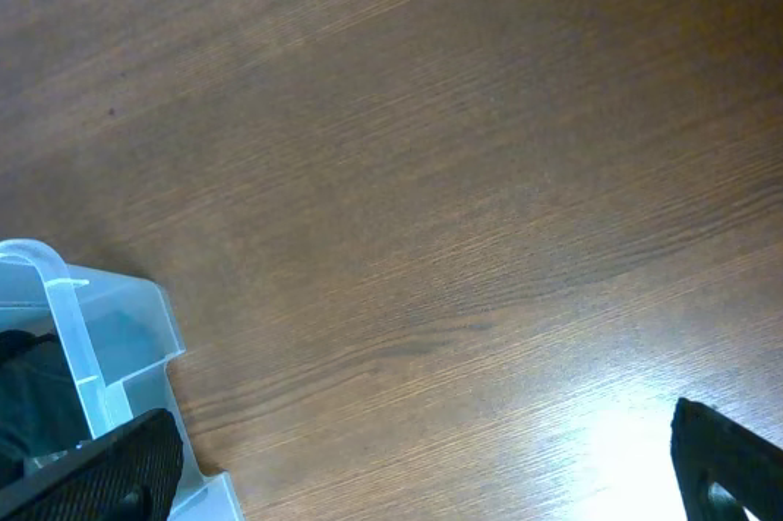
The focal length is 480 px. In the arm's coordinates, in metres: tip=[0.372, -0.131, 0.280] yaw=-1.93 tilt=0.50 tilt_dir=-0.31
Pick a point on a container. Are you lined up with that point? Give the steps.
Container: pixel (10, 286)
Spot straight below the gripper: (416, 330)
Error right in the picture ≈ -0.267 m
Error up in the picture ≈ 0.032 m
Picture right, in the arm's axes = (cos(yaw), sin(yaw)) = (cos(-1.93), sin(-1.93)) = (-0.352, -0.936)
Picture up, in the arm's axes = (-sin(yaw), cos(yaw)) = (0.936, -0.352)
Move = error right × picture right + error up × picture up = -0.267 × (-0.352, -0.936) + 0.032 × (0.936, -0.352) = (0.124, 0.239) m
Goal = tip + move = (0.372, -0.131) + (0.124, 0.239) = (0.496, 0.108) m
Length of the move = √(0.124² + 0.239²) = 0.269 m
Lined up (within 0.02 m)? 0.269 ≥ 0.02, so no
